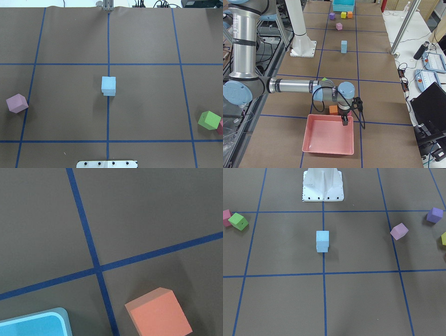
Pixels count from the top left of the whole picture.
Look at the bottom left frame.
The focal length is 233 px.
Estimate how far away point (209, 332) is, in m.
0.36
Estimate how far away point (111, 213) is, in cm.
37.4
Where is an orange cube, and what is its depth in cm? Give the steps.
Location: (157, 318)
Edges: (136, 329), (180, 307)
Size in the image = sqrt((180 - 136)**2 + (329 - 307)**2) = 49 px
Real size ~ 6.6 cm
Depth = focal length * real size / size in the image = 233 * 6.6 / 49 = 31.4 cm
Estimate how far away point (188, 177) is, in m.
0.37
